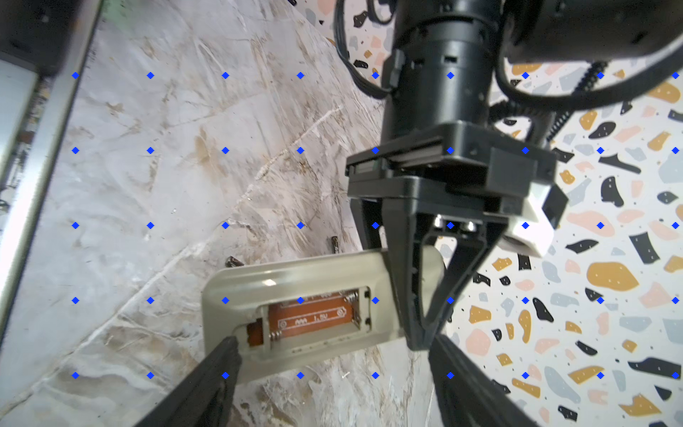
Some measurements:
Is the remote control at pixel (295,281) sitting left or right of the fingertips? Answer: Left.
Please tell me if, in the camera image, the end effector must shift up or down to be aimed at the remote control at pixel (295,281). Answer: Up.
